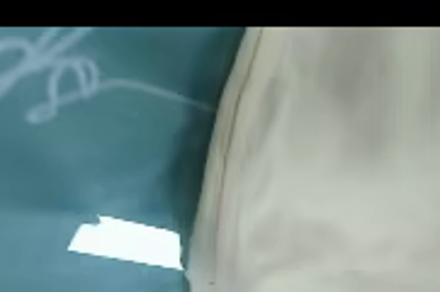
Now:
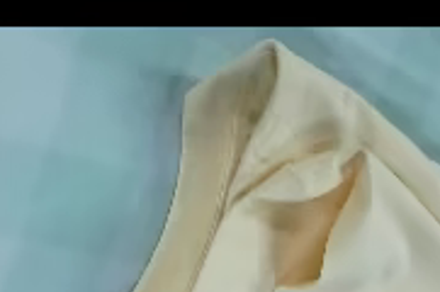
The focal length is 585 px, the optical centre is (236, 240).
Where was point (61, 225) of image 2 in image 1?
out of view
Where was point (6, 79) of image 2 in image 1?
out of view
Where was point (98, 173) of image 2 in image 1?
out of view
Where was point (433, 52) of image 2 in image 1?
out of view
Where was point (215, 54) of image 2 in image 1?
out of view
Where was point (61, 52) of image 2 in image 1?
out of view
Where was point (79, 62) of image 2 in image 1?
out of view
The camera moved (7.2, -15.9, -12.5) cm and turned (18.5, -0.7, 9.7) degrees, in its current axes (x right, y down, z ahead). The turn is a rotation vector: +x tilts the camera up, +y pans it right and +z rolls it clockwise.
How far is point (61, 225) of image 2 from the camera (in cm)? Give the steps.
Match in image 1: out of view, so can't triangulate
Depth ~ 23.4 cm
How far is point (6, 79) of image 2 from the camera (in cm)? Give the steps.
Match in image 1: out of view, so can't triangulate
Depth ~ 20.8 cm
